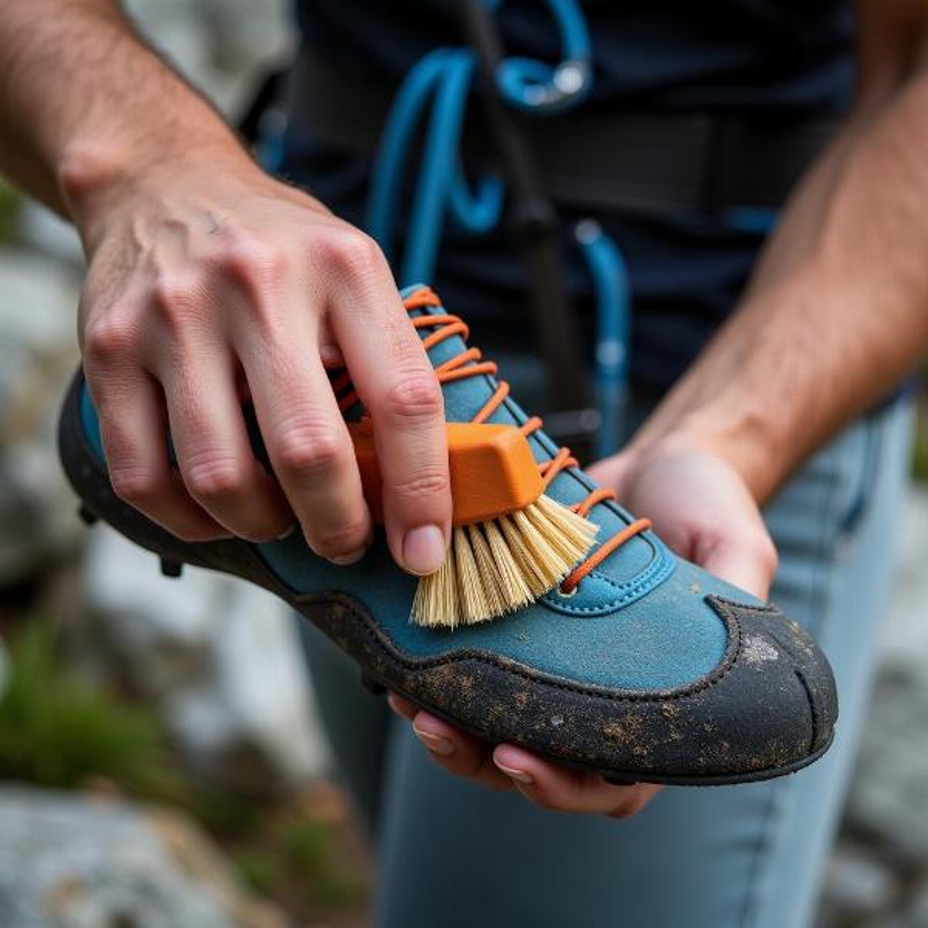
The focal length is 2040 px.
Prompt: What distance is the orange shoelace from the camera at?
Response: 25.7 inches

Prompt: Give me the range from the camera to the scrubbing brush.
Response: 24.8 inches

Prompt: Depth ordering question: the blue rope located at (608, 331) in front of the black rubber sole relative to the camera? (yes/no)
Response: no

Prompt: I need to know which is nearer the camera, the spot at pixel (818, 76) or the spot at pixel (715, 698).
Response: the spot at pixel (715, 698)

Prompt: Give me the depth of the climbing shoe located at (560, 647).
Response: 24.9 inches

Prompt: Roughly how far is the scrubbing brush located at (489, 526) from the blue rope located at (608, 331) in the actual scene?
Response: 8.9 inches

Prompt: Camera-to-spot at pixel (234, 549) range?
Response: 26.9 inches

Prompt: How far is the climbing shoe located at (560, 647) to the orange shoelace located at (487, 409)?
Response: 3.1 inches

